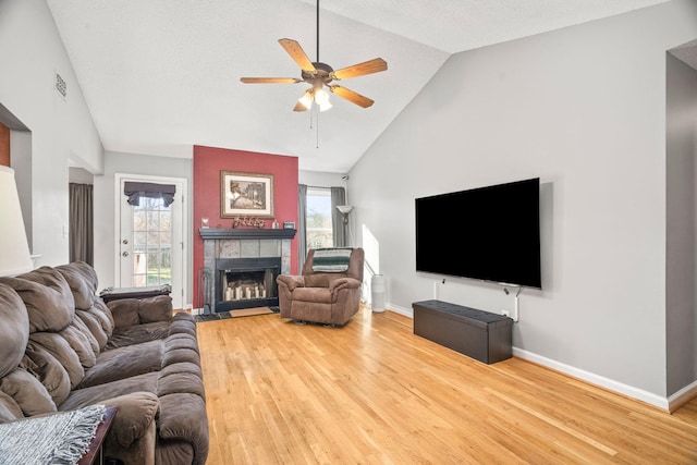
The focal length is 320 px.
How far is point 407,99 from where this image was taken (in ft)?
15.5

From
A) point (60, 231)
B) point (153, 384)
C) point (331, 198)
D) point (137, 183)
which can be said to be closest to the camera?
point (153, 384)

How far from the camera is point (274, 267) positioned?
18.5 ft

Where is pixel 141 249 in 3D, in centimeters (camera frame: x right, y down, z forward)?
(-331, 28, 519)

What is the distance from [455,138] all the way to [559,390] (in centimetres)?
281

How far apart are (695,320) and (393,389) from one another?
242 cm

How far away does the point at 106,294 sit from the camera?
3172mm

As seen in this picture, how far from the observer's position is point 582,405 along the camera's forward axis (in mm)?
2367

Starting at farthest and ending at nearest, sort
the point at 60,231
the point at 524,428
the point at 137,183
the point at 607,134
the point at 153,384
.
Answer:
the point at 137,183
the point at 60,231
the point at 607,134
the point at 524,428
the point at 153,384

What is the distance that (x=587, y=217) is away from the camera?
9.00 feet

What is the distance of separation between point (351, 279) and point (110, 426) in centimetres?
355

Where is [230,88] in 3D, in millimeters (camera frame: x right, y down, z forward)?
(-1466, -1783, 4031)

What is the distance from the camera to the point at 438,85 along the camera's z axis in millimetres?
4234

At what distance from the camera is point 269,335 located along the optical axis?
4.01 meters

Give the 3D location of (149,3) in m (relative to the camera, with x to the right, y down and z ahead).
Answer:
(-1.76, -2.03, 2.88)

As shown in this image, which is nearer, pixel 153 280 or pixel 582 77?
pixel 582 77

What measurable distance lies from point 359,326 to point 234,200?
9.59 ft

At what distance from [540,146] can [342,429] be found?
297 cm

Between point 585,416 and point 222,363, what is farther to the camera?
point 222,363

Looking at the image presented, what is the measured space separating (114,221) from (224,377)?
3.64 meters

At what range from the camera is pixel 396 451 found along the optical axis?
1.88 meters

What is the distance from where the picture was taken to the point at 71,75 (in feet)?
11.3
